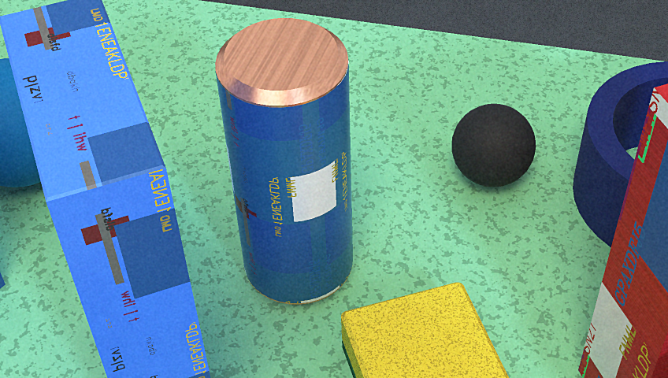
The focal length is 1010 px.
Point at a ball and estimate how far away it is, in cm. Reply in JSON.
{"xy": [493, 145], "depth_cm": 50.0}
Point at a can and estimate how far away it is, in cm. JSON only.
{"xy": [289, 156], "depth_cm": 40.5}
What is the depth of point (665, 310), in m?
0.363
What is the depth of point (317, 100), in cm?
38.9
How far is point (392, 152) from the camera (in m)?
0.551
